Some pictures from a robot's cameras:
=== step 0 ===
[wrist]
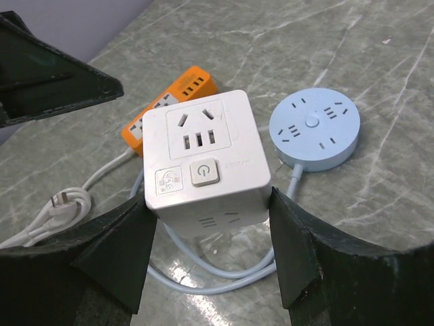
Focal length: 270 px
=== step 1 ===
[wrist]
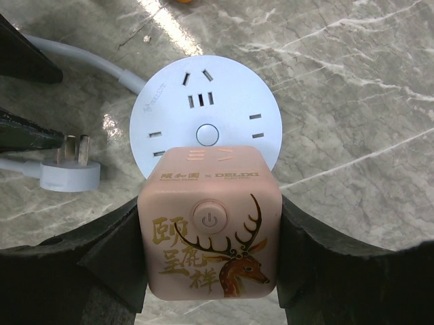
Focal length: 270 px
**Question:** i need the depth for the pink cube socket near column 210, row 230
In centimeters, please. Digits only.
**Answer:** 10.3

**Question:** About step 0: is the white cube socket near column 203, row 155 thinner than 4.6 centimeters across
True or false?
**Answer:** False

